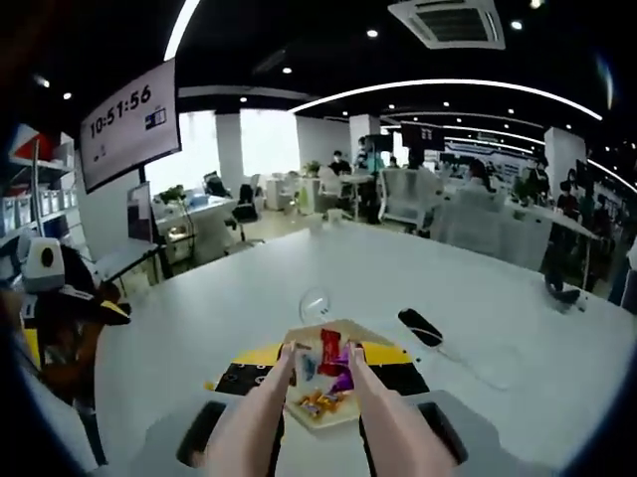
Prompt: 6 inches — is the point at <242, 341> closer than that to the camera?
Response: No.

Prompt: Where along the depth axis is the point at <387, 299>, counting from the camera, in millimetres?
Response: 483 millimetres.

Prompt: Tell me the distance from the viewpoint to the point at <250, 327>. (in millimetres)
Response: 412 millimetres.

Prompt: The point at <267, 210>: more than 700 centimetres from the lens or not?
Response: No.

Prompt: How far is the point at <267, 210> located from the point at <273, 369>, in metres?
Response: 5.065 metres.

